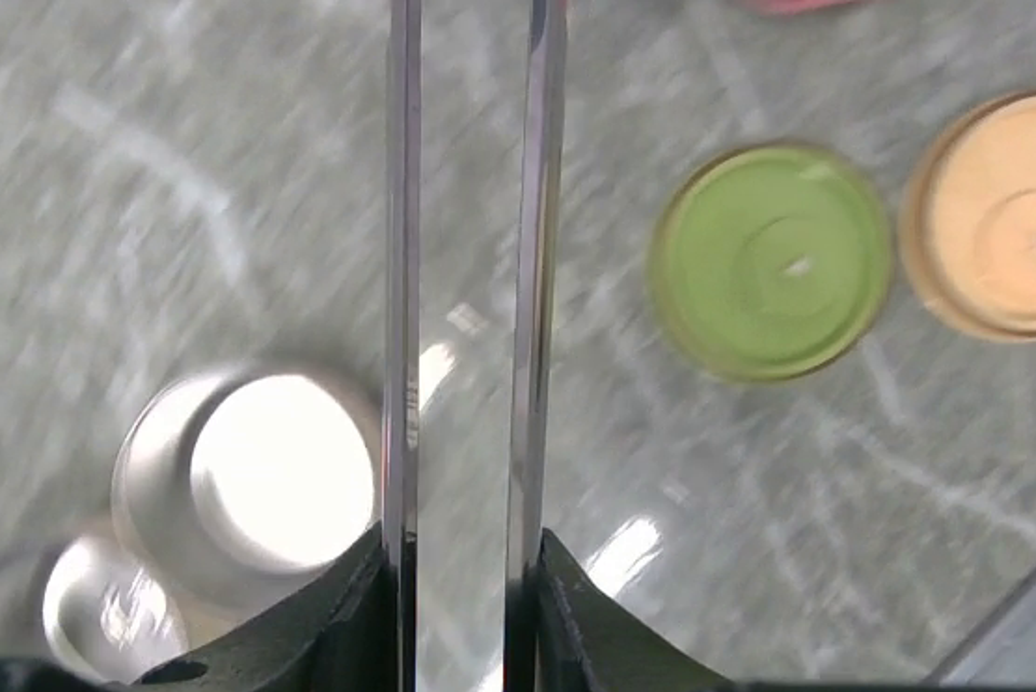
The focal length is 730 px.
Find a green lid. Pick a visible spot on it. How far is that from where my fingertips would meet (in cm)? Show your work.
Where the fingertips would meet: pixel (467, 539), depth: about 14.9 cm
Green lid: pixel (770, 256), depth: about 34.4 cm
Ahead = object depth - fingertip depth = 34.4 - 14.9 = 19.5 cm
Right of the fingertips: about 13.5 cm
Down from the fingertips: about -11.0 cm
Straight-line distance = sqrt(ahead^2 + right^2 + down^2) = sqrt(19.5^2 + 13.5^2 + (-11.0)^2) = 26.1 cm
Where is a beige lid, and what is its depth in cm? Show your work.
Location: (1010, 204)
Opposite edges: (1008, 103), (1008, 329)
Apparent size = 329 - 103 = 226 px
Real size: about 10.2 cm
Depth = focal length * real size / apparent size = 730 * 10.2 / 226 = 32.9 cm
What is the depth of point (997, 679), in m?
0.378
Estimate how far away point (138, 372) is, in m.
0.380
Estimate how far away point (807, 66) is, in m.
0.343
